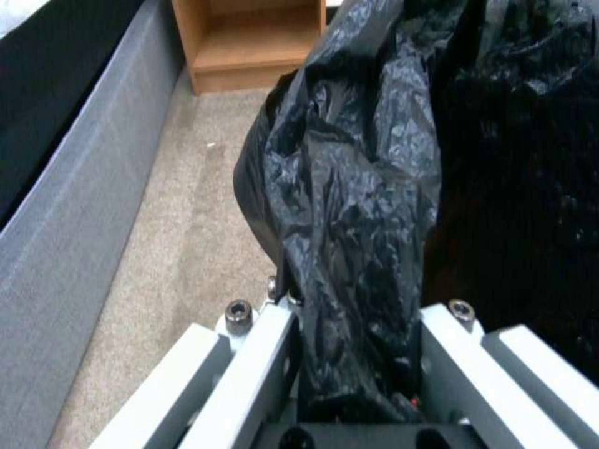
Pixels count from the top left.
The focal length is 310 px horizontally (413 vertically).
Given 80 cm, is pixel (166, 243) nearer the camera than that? Yes.
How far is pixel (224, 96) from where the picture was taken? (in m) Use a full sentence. Measured from the camera, pixel (224, 96) is 0.922 m away.
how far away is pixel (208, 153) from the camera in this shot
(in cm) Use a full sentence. From the lens, pixel (208, 153) is about 78.2 cm away.
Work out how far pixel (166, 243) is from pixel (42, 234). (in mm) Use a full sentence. The estimated distance from pixel (42, 234) to pixel (166, 243) is 220 mm.
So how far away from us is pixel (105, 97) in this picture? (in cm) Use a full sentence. From the lens, pixel (105, 97) is about 60.3 cm away.
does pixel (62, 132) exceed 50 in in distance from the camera No.
